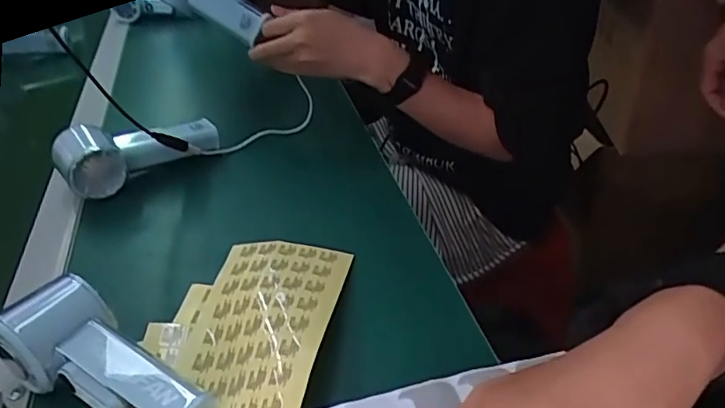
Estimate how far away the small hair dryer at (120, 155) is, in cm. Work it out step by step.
Endpoints: (51, 155), (219, 148)
Physical size ≈ 17.4 cm
Apparent size = √((219 - 51)² + (155 - 148)²) = 168 px
Focal length ≈ 570 px
Distance from the camera = focal length × physical size / apparent size = 570 × 17.4 / 168 = 59.0 cm
